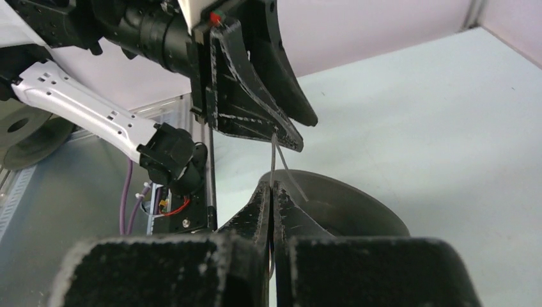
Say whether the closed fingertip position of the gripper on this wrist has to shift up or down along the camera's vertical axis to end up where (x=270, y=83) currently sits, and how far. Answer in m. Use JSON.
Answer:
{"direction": "up", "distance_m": 0.083}

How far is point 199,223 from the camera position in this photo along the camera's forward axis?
0.493 metres

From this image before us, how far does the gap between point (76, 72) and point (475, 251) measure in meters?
0.882

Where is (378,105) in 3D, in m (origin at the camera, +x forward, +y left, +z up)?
(0.591, -0.227, 0.107)

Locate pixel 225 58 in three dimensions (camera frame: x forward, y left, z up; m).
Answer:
(0.189, 0.033, 0.066)

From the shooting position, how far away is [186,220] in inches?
19.50

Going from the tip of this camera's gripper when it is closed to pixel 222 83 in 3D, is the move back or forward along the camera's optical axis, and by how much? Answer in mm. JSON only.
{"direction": "forward", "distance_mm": 64}

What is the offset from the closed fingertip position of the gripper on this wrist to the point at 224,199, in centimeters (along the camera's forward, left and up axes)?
(37.8, 9.4, -6.9)

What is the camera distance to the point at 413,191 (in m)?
0.458

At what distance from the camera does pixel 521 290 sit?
1.143 feet

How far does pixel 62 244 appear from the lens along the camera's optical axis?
1.770ft

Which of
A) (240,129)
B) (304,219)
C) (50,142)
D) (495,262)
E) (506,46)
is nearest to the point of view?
(304,219)

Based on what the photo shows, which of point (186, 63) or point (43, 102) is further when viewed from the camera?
point (43, 102)

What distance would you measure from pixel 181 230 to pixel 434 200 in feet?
1.426

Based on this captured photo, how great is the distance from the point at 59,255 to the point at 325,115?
0.602 meters

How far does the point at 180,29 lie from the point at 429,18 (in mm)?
736

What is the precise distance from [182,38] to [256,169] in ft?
1.189

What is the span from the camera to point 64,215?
58.4 cm

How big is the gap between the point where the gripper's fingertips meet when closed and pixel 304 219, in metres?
0.059

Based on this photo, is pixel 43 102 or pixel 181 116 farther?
pixel 181 116

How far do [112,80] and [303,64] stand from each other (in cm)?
50.0

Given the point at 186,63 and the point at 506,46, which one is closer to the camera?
the point at 186,63

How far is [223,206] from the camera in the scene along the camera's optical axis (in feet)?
1.699

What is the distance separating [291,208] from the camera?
10.2 cm

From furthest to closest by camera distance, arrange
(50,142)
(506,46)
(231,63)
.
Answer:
(50,142) → (506,46) → (231,63)

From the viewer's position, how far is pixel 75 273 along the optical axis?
0.107ft

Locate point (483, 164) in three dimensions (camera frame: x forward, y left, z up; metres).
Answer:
(0.460, -0.355, -0.017)
